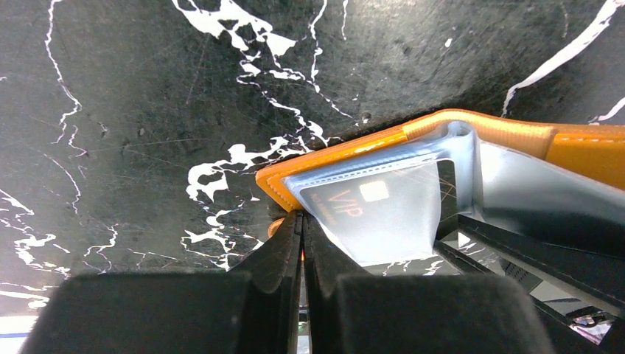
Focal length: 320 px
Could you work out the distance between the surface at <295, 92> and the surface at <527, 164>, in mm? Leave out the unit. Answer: 74
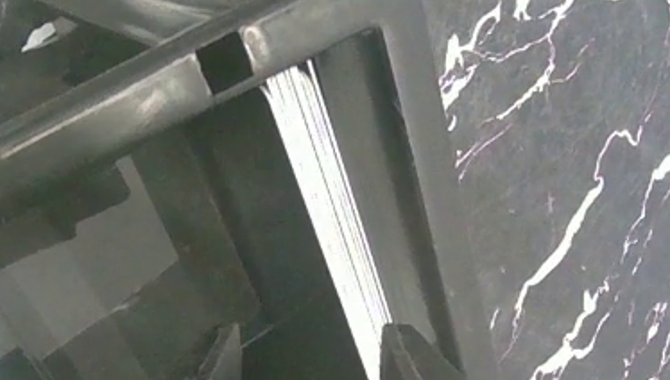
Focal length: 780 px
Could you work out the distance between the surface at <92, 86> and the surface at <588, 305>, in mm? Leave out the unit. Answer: 262
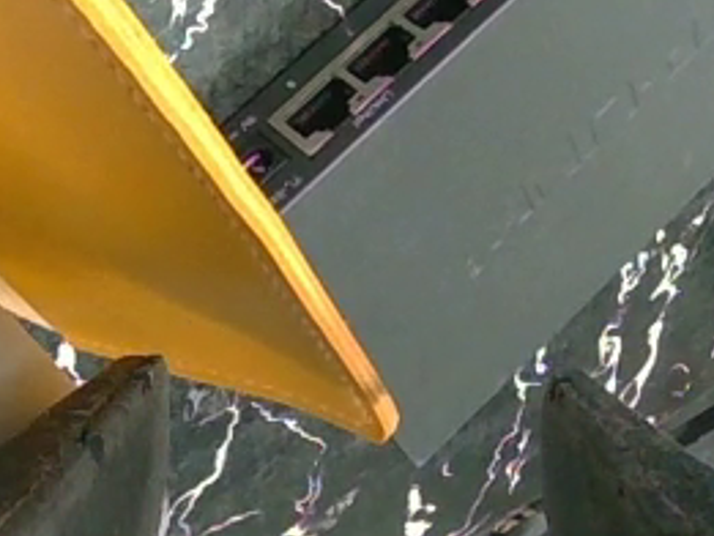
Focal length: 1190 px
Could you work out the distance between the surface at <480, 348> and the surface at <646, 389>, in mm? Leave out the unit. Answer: 156
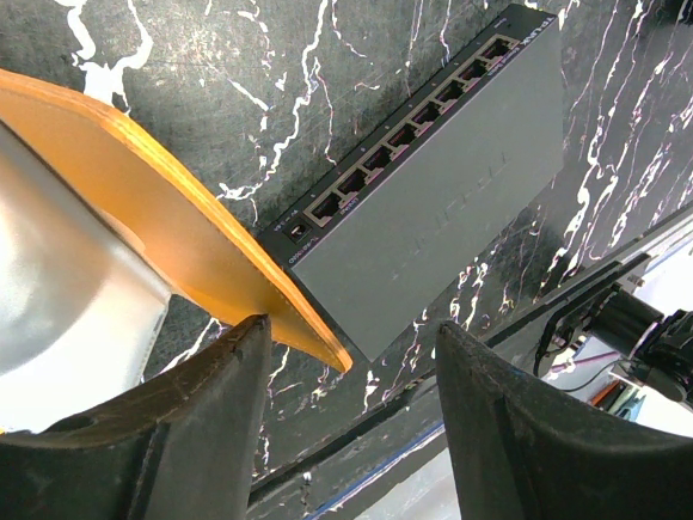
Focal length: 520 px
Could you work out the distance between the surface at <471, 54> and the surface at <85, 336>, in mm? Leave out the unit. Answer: 189
